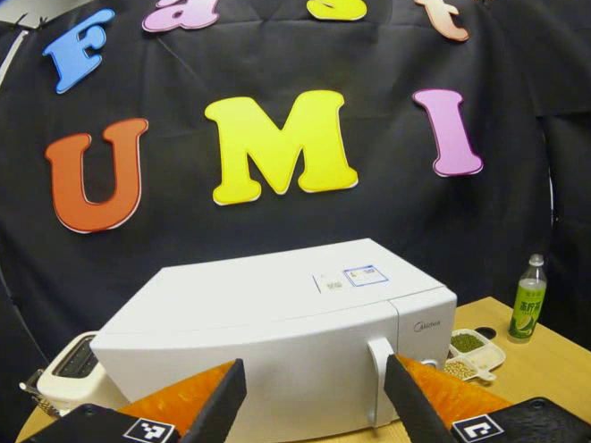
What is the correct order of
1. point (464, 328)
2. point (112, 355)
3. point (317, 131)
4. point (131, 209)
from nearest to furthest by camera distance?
point (112, 355) < point (464, 328) < point (131, 209) < point (317, 131)

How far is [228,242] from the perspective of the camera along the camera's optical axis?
2.070 feet

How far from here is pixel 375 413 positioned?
244mm

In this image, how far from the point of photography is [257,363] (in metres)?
0.22

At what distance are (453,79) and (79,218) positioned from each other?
106.4 cm

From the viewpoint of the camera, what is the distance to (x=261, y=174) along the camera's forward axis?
638 mm

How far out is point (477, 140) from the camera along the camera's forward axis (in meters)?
0.66

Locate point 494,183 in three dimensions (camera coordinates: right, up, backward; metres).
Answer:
(0.569, 0.137, -0.674)

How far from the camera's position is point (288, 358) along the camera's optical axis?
222mm

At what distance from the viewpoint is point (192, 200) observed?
605 millimetres

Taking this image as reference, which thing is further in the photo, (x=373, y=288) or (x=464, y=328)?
(x=464, y=328)

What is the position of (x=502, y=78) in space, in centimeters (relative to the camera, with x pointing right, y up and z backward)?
(64.6, 55.1, -63.1)

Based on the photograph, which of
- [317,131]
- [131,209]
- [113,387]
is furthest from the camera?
[317,131]

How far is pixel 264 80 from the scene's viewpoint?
0.62 metres

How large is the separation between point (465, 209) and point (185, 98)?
0.78 metres

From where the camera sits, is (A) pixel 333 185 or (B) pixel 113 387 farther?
(A) pixel 333 185

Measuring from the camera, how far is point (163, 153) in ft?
1.90

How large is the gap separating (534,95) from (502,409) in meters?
1.05

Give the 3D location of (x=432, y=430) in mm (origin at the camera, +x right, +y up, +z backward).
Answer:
(44, -79, -62)

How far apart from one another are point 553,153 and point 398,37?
0.62 m

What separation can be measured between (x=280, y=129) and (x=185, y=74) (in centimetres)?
29.2

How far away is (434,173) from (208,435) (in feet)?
2.42

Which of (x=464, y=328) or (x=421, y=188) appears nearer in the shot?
(x=464, y=328)
